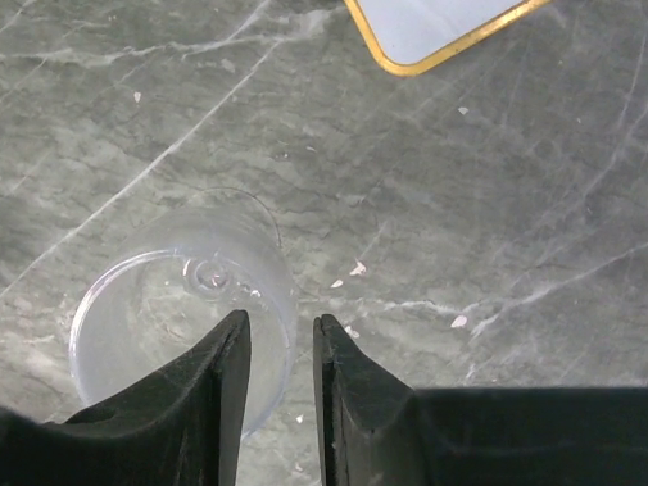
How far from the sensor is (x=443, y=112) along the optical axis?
0.308 metres

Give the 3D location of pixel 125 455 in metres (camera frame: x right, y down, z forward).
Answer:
(-0.019, 0.020, 0.046)

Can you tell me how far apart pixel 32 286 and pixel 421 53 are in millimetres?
258

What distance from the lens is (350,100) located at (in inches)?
11.80

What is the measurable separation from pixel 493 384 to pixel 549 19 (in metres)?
0.232

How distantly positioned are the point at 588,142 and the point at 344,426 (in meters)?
0.306

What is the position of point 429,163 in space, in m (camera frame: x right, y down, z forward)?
(0.064, -0.048, 0.312)

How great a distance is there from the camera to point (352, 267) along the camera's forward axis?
31.7 centimetres

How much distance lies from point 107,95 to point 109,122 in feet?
0.048

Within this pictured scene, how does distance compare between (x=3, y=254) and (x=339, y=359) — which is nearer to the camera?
(x=339, y=359)

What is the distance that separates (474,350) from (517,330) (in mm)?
32

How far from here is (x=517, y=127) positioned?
0.316 m

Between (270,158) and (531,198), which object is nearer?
(270,158)

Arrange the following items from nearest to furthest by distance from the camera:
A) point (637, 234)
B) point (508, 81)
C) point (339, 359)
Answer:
point (339, 359) < point (508, 81) < point (637, 234)

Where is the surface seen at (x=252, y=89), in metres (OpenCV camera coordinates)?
(-0.041, -0.088, 0.291)

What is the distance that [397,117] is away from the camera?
12.01 inches

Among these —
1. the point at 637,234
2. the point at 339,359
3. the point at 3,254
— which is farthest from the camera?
the point at 637,234

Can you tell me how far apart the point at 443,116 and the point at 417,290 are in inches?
4.27

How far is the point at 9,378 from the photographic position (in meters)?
0.299

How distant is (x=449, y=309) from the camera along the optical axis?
0.331 meters

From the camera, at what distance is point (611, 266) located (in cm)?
34.1

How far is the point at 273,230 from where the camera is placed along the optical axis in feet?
1.006

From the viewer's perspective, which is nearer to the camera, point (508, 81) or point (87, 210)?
point (87, 210)
